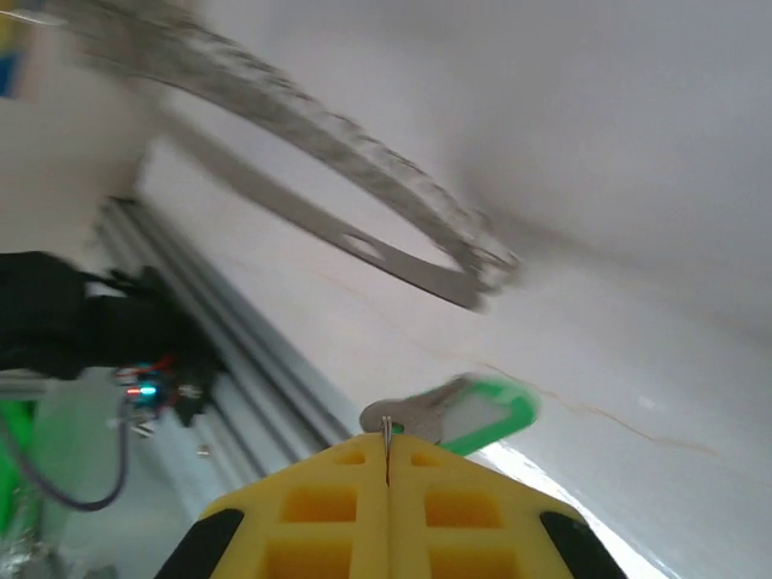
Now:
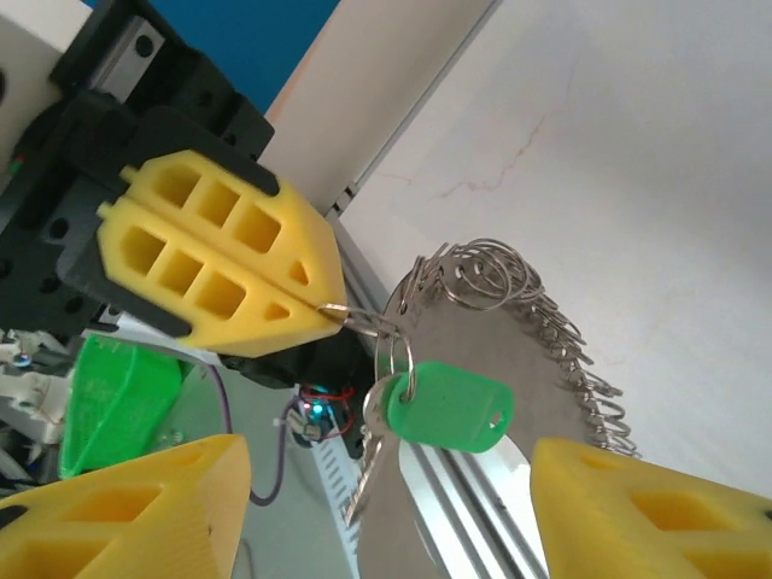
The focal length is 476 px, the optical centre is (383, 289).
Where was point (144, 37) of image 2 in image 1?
moved
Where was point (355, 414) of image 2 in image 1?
[185, 381]
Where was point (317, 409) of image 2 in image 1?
[148, 391]
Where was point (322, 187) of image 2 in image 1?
[123, 164]
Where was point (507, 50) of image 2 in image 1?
out of view
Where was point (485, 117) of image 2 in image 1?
[243, 26]
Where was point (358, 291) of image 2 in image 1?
[167, 252]
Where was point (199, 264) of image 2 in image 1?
out of view
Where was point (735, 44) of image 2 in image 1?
out of view
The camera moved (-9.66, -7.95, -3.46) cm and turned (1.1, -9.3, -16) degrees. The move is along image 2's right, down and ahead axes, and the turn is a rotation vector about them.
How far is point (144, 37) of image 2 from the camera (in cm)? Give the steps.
Same point in image 1: it moved, so can't triangulate
Depth by eye: about 13.7 cm
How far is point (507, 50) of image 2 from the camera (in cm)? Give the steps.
Same point in image 1: out of view, so can't triangulate
Depth by eye: about 52.8 cm
